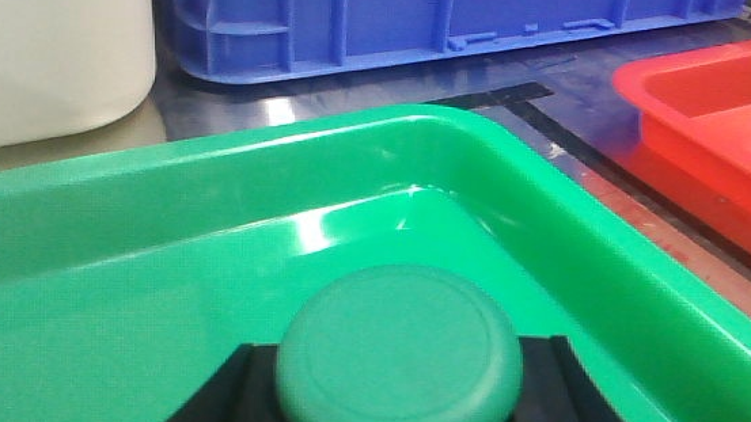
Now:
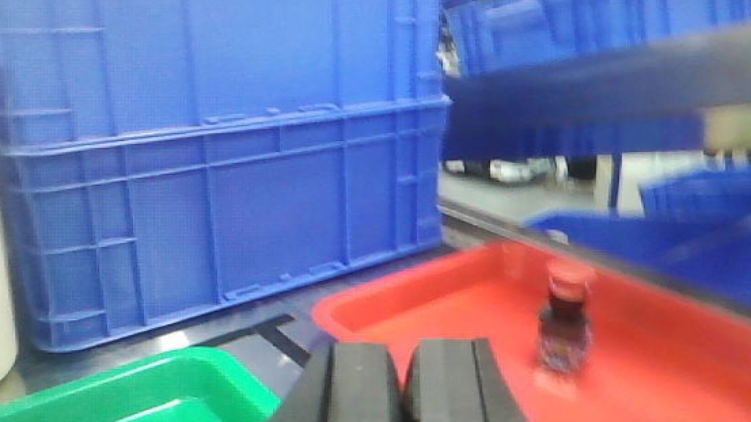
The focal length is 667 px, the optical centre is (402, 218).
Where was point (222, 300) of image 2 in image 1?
[445, 47]
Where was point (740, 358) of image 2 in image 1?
out of view
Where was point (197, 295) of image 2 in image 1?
[410, 34]
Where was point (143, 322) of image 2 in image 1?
[337, 59]
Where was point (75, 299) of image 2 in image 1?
[246, 2]
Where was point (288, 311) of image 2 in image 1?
[536, 78]
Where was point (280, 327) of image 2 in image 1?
[533, 101]
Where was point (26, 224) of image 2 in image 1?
out of view
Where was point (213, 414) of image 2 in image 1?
[475, 220]
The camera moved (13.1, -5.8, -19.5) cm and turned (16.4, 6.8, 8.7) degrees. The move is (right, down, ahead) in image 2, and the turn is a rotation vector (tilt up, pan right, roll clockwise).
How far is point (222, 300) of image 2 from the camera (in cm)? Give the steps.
Match in image 1: (445, 47)
Lens distortion: small
Without the rotation = (445, 47) rotated by (-16.4, -6.8, -8.7) degrees = (354, 243)
Disparity in x = 354 - 222 = 132 px
Pixels from centre = 354 - 402 = -48 px
Depth = (focal length · move right - pixels from centre · move ahead) / disparity = (667 · 13.1 - (-48) · (-19.5)) / 132 = (8737.7 - 936) / 132 = 7801.7 / 132 = 59.1 cm
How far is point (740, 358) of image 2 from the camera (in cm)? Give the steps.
Match in image 1: out of view, so can't triangulate
Depth ≈ 51.3 cm
